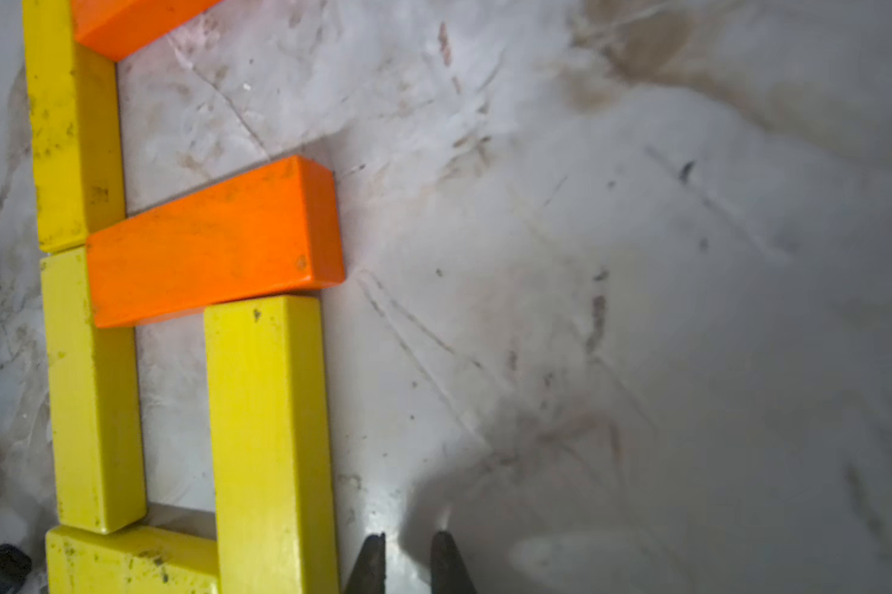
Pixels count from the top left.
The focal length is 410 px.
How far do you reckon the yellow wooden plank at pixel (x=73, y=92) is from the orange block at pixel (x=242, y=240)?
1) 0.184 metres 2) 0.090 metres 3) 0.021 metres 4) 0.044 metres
2) 0.090 metres
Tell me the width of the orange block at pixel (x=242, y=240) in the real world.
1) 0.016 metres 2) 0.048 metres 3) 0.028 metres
3) 0.028 metres
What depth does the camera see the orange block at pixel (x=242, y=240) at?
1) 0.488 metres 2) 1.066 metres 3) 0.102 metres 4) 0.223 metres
3) 0.102 metres
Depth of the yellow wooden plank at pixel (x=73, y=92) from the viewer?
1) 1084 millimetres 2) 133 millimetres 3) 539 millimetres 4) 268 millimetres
2) 133 millimetres
